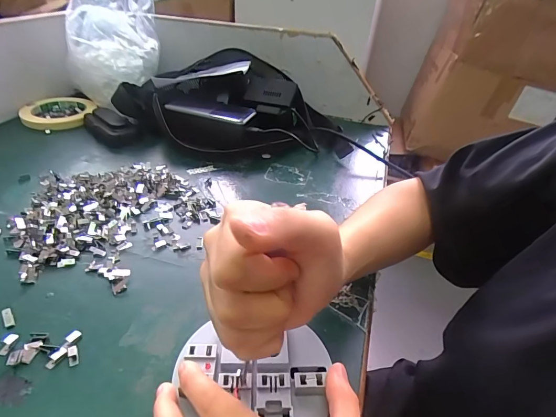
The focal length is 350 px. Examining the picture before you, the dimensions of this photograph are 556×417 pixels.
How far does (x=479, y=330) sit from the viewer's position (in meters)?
0.26

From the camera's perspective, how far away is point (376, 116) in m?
0.61

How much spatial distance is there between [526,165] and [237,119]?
35.2cm

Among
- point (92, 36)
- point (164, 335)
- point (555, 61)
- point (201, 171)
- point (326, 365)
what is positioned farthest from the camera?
point (555, 61)

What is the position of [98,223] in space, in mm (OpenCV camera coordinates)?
(-181, 16, 350)

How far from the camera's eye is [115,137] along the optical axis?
49.9 cm

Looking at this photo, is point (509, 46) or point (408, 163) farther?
point (408, 163)

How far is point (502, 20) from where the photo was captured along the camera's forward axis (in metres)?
1.15

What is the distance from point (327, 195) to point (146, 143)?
284mm

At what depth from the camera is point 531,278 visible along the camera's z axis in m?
0.23

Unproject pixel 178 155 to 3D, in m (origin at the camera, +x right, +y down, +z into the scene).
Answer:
(-0.137, -0.072, 0.479)

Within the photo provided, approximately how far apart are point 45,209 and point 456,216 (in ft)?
1.31

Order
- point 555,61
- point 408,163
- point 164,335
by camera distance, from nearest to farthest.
point 164,335, point 555,61, point 408,163

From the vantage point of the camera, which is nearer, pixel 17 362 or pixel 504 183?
pixel 17 362

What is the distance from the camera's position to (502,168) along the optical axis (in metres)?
0.28

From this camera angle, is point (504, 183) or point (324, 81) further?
point (324, 81)

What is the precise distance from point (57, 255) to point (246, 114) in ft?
1.00

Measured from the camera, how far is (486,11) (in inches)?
45.05

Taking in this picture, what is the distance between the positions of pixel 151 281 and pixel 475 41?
52.17 inches

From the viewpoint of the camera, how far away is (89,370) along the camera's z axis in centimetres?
23.9

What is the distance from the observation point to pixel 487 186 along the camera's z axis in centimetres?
27.8

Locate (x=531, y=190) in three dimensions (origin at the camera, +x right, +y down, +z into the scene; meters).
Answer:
(0.186, -0.013, 0.256)

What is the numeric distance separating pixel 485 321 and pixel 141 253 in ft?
0.97
